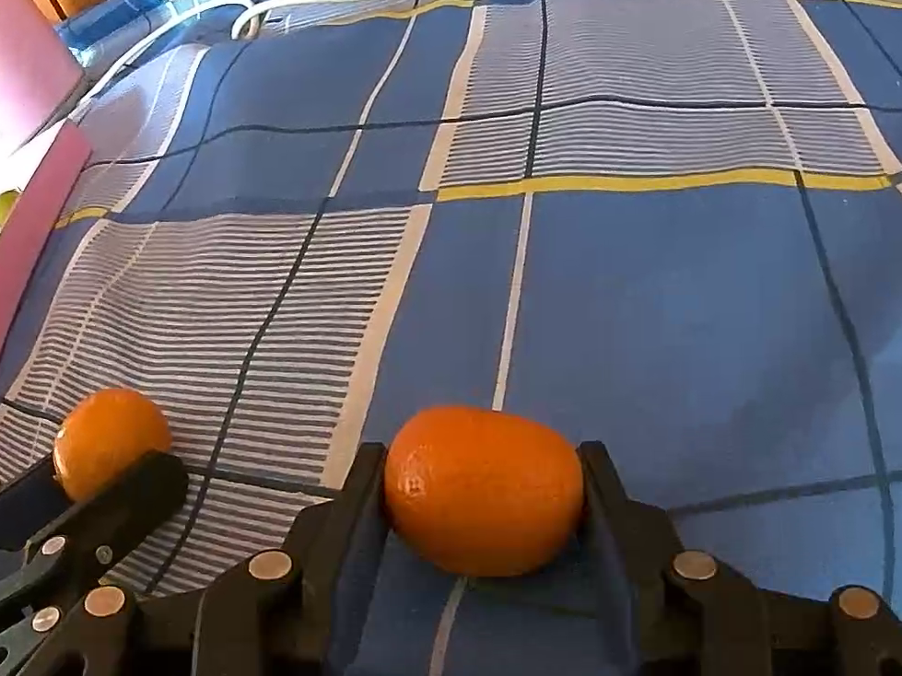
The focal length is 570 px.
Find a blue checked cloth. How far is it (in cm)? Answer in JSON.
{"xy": [853, 230], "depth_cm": 14.6}
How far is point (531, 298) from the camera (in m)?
0.157
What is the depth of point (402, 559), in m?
0.116
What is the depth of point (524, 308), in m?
0.156
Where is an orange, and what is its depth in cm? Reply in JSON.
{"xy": [485, 492], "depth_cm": 9.2}
